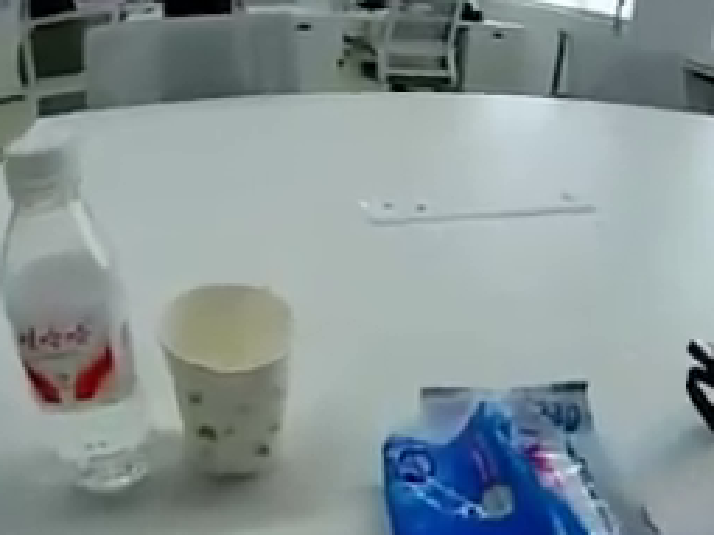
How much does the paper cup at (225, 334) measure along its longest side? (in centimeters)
9.5 cm, roughly.
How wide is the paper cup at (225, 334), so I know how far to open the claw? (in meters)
Something like 0.051 m.
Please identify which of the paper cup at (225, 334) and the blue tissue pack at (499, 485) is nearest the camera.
the blue tissue pack
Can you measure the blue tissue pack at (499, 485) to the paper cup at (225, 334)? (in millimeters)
Around 156 mm.
